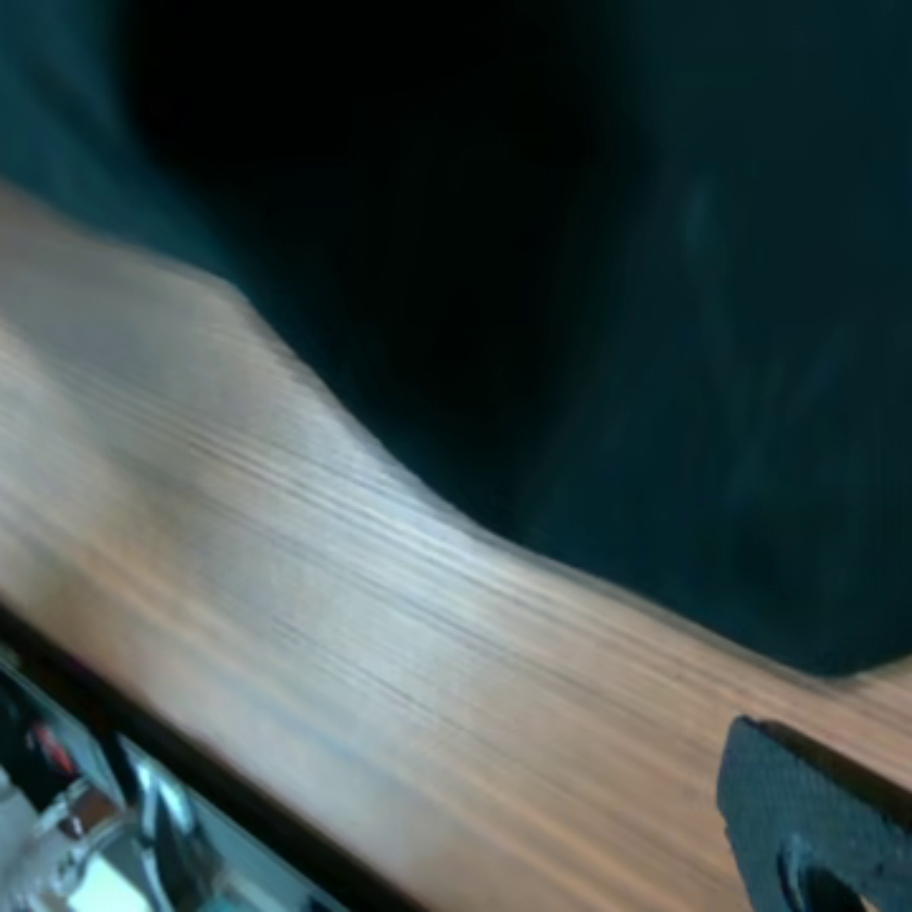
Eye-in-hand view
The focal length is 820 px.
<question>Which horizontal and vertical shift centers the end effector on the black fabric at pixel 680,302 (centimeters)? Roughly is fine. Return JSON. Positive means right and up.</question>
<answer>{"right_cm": 5, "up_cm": 4}</answer>
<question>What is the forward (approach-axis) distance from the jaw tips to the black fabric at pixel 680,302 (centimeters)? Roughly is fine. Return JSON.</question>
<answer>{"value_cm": 5}</answer>
